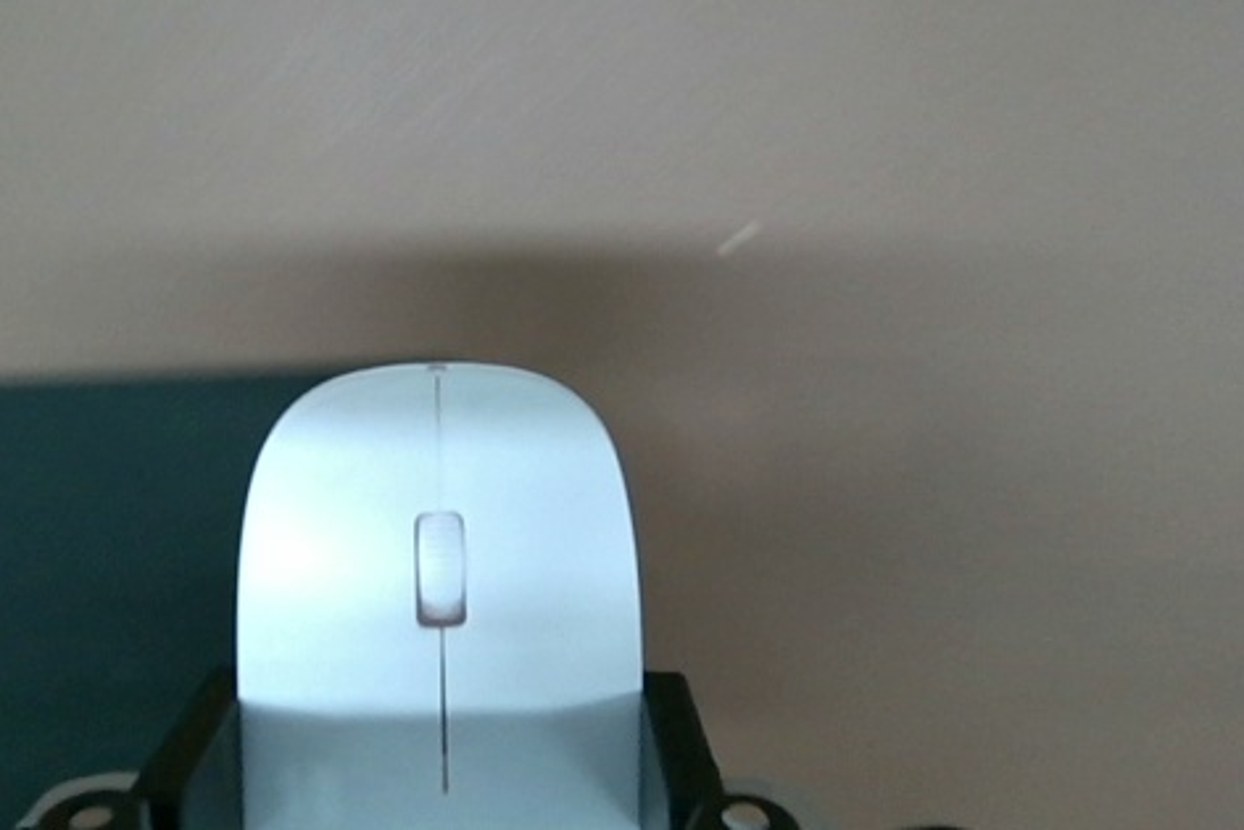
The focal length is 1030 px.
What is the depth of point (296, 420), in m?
0.151
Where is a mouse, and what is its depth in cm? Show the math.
Location: (438, 586)
Endpoints: (238, 658), (641, 658)
Apparent size = 641 - 238 = 403 px
Physical size ≈ 5.5 cm
Depth = focal length × physical size / apparent size = 1030 × 5.5 / 403 = 14.1 cm
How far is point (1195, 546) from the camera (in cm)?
23.7
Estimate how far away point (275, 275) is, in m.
0.223
